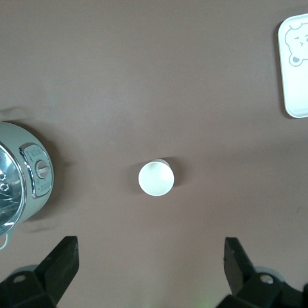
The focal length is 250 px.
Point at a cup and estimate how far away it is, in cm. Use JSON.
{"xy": [155, 177], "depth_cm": 54.4}
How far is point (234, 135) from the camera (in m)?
0.598
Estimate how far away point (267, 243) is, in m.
0.647
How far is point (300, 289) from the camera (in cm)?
66.0
